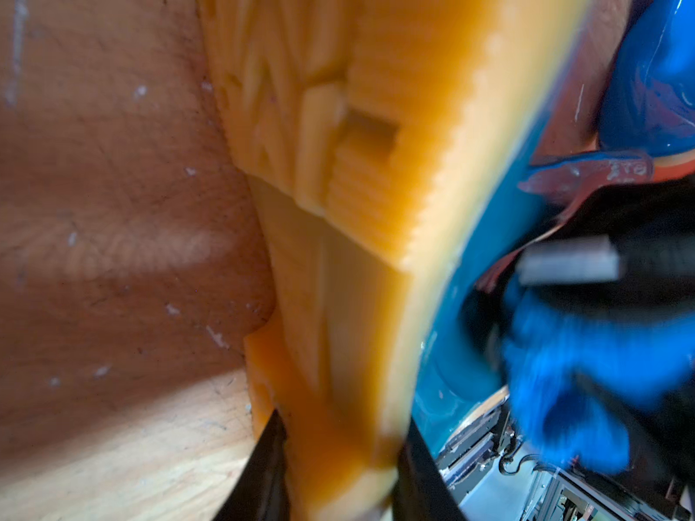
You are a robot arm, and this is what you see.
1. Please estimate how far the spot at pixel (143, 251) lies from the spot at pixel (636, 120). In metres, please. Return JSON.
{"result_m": 0.388}
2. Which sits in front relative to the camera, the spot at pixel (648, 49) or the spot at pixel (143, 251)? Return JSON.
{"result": "spot at pixel (143, 251)"}
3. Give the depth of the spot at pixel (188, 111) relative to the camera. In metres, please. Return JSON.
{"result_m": 0.077}
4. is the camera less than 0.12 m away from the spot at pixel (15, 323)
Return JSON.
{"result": true}
